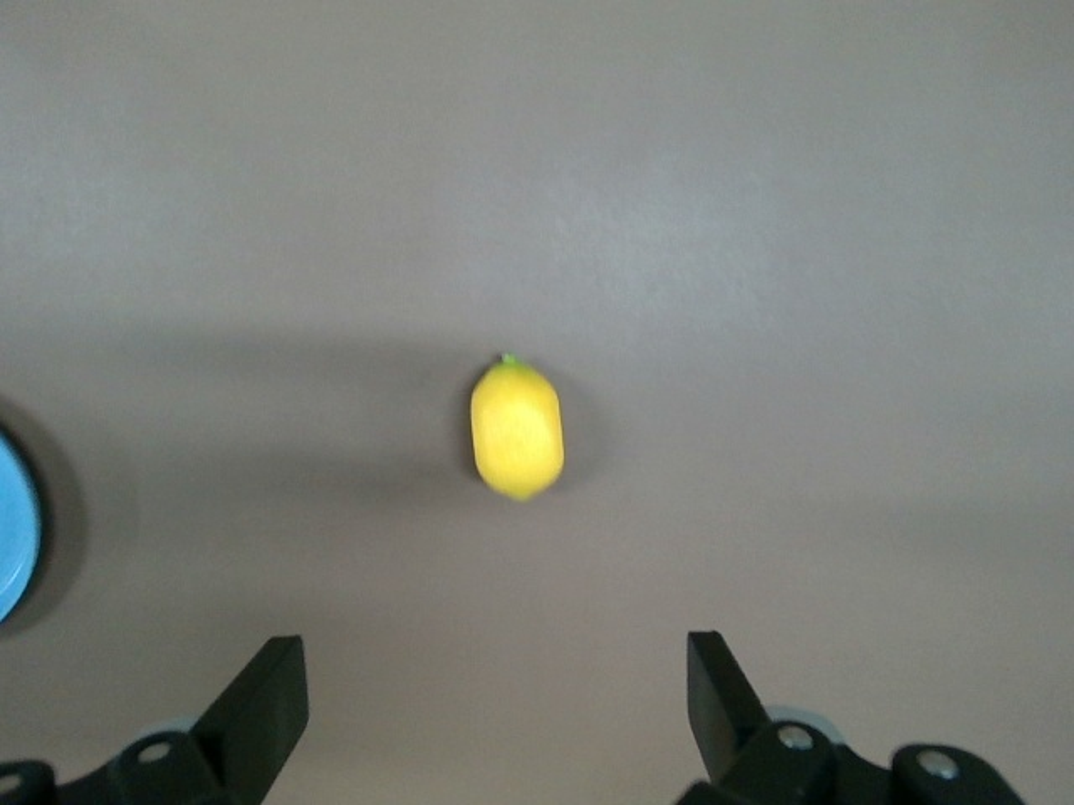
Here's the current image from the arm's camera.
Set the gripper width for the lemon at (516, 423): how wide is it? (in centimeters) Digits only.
5.4
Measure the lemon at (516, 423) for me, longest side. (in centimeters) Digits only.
9.2
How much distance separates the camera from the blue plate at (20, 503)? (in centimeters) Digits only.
44.0
